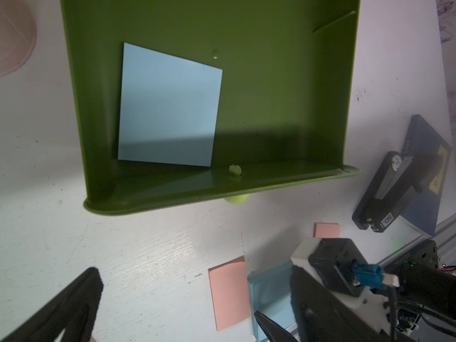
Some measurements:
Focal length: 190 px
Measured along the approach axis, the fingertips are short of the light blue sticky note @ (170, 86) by 3.7 in.
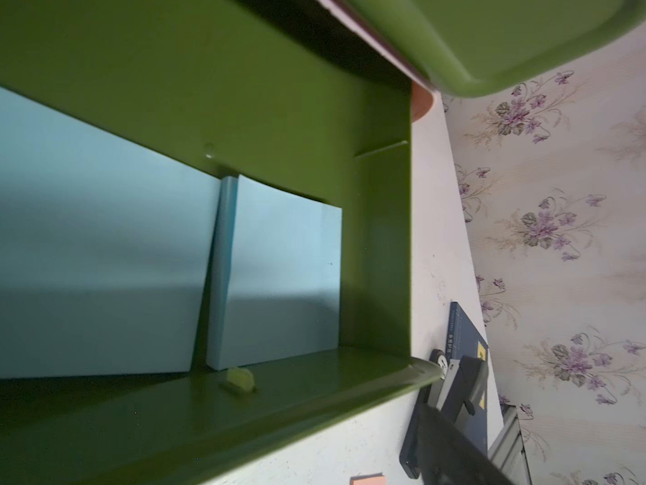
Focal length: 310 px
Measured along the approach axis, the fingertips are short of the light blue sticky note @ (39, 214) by 1.4 in.
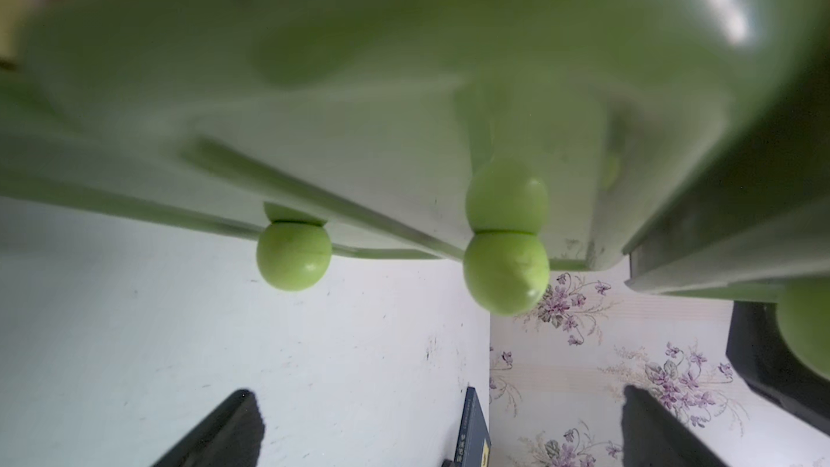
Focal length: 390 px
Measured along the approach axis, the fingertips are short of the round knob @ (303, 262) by 1.4 in.
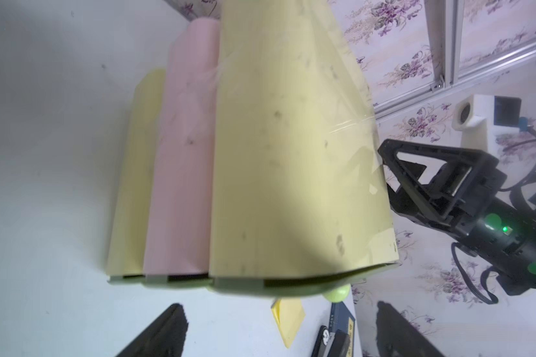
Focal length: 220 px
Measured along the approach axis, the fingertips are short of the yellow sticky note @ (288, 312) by 8.1 in.
